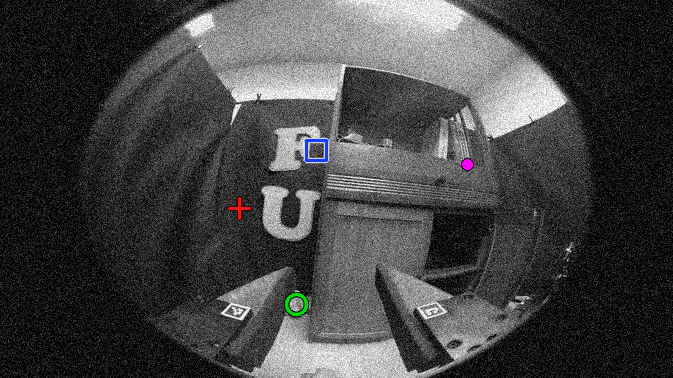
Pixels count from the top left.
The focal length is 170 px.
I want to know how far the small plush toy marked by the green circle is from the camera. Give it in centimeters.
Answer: 58.5 cm
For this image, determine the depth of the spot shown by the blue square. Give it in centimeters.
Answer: 91.1 cm
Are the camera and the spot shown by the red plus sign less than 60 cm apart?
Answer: No
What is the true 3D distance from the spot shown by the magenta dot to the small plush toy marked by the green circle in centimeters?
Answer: 88.4 cm
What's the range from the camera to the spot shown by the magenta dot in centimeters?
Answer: 37.6 cm
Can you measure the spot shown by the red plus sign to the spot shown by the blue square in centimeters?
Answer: 58.6 cm
